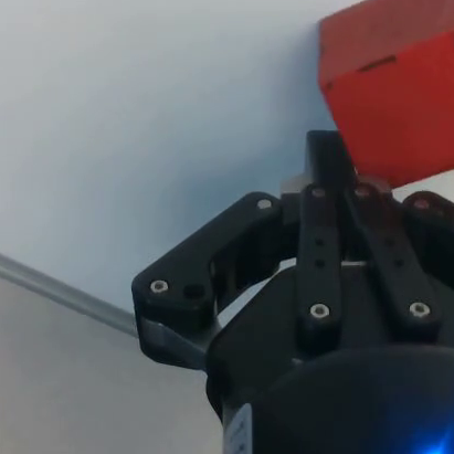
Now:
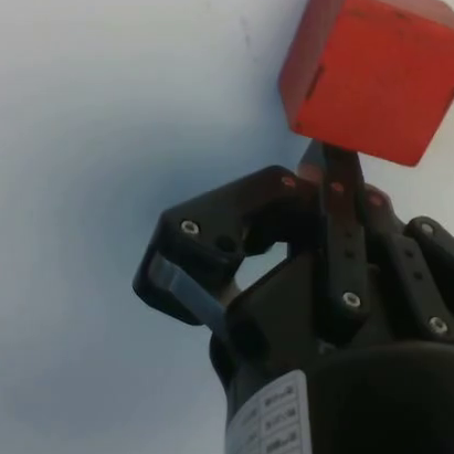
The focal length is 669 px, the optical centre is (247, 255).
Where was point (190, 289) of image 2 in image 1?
moved
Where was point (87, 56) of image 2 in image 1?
out of view
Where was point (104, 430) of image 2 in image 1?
[222, 178]
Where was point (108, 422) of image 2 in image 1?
[229, 166]
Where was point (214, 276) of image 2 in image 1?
moved
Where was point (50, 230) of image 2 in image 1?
out of view
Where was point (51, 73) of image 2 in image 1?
out of view
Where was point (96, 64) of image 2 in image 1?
out of view
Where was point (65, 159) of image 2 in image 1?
out of view
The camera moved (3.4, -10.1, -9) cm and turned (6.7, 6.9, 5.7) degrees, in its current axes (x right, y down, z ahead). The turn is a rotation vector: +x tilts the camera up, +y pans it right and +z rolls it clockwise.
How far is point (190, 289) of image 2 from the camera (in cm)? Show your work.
Match in image 1: it moved, so can't triangulate
Depth by eye ≈ 16.3 cm
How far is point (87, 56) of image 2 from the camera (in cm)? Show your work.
Match in image 1: out of view, so can't triangulate
Depth by eye ≈ 26.8 cm
